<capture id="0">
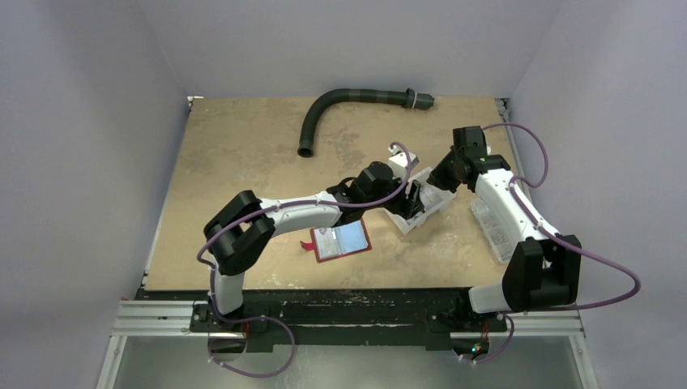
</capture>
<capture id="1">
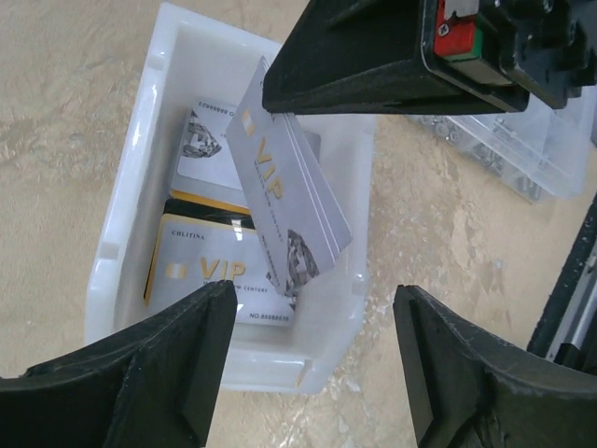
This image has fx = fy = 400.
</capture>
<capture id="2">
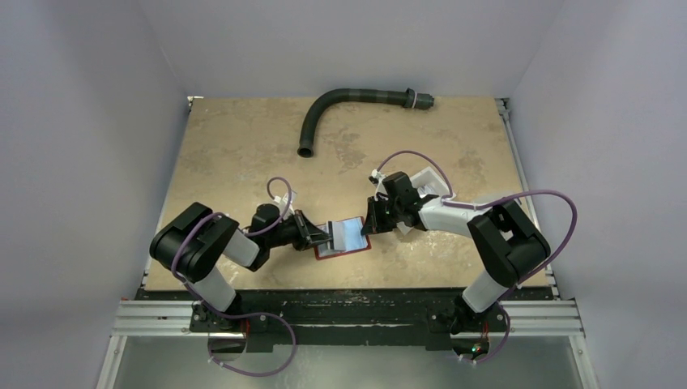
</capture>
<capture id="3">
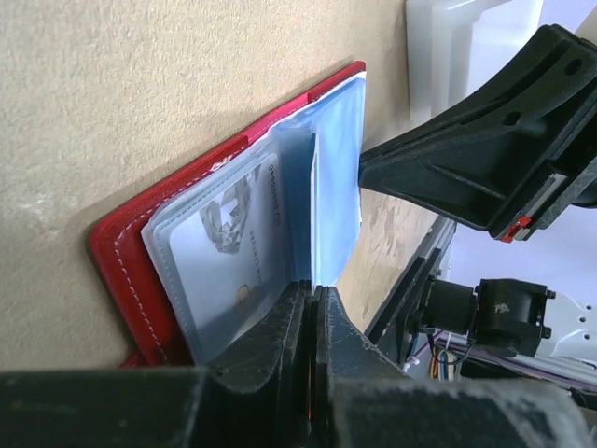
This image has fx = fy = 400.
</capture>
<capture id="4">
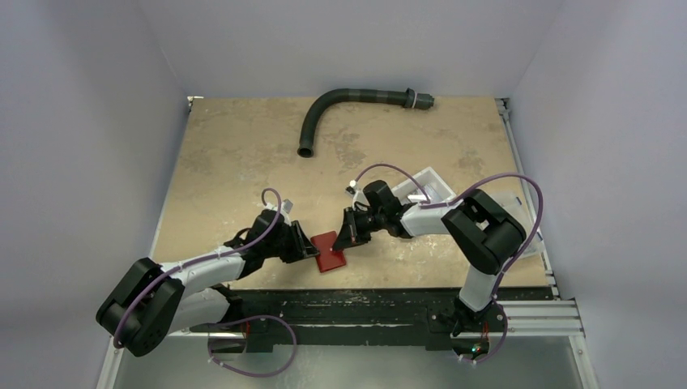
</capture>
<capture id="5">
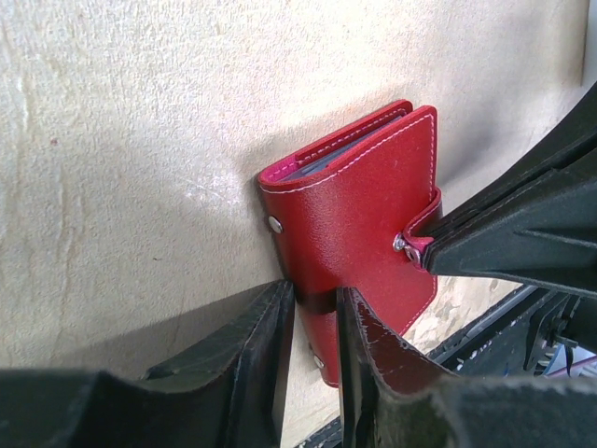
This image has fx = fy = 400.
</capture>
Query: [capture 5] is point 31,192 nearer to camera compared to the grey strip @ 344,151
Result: yes
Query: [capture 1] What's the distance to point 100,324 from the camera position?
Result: ~17.2 cm
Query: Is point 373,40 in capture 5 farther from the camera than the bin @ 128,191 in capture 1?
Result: no
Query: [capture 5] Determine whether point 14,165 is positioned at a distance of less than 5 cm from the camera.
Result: no
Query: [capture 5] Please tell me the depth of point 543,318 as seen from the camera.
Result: ~39.3 cm
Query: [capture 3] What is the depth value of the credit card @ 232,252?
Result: ~13.3 cm
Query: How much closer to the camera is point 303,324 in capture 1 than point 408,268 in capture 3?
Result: 20.4 cm
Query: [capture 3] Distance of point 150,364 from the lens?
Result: ~11.3 cm
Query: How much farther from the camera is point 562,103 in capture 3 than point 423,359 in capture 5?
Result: 9.3 cm
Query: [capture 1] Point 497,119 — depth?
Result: ~31.7 cm
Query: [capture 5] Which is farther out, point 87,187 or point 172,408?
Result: point 87,187
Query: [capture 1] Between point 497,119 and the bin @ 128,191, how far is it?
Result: ~28.5 cm
